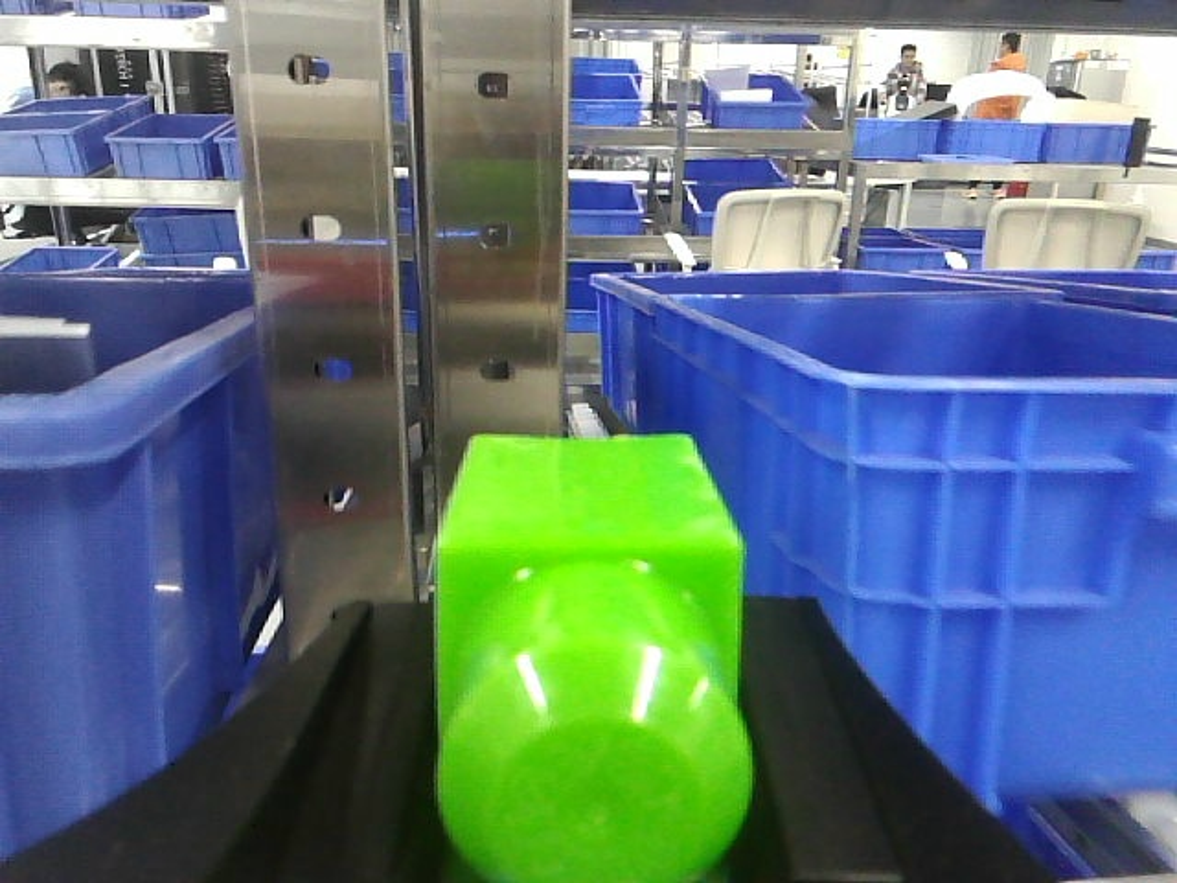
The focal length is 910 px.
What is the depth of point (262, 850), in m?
0.073
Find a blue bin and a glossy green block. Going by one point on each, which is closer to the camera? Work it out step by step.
Blue bin: at (137, 477), depth ≈ 23.8 cm
Glossy green block: at (594, 764), depth ≈ 8.2 cm
Depths: 8.2 < 23.8
Closer to the camera: glossy green block
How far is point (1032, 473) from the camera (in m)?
0.317
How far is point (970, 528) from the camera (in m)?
0.318
